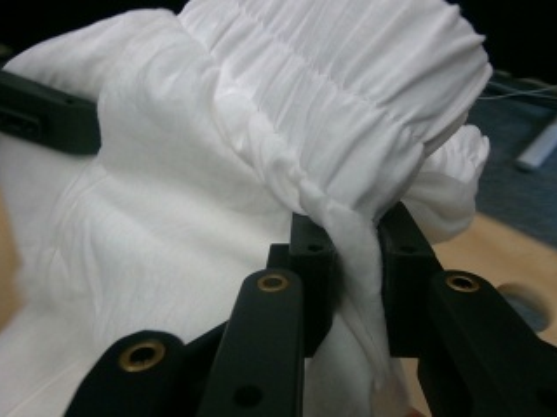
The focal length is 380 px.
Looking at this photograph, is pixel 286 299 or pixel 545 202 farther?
pixel 545 202

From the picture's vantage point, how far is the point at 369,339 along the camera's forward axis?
0.269ft

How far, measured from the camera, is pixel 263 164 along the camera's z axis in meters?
0.10

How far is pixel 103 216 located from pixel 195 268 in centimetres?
5.1

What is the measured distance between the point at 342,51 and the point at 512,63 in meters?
2.09

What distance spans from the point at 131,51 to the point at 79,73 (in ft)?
0.08

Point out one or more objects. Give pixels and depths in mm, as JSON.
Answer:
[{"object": "dress", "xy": [305, 148], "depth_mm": 90}]

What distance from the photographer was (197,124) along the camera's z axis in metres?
0.11

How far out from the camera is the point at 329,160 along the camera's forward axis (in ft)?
0.28

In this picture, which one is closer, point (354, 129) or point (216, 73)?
point (354, 129)

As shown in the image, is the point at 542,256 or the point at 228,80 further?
the point at 542,256

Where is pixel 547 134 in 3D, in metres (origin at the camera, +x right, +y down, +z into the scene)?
(1.109, -0.306, 1.469)

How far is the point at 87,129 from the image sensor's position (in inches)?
5.68

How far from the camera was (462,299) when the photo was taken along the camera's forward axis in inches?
2.53

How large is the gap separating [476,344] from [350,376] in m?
0.03

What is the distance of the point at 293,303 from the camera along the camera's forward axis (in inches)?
2.59

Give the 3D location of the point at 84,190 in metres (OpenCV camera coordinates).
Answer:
(-0.073, -0.007, 0.149)

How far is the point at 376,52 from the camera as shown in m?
0.08
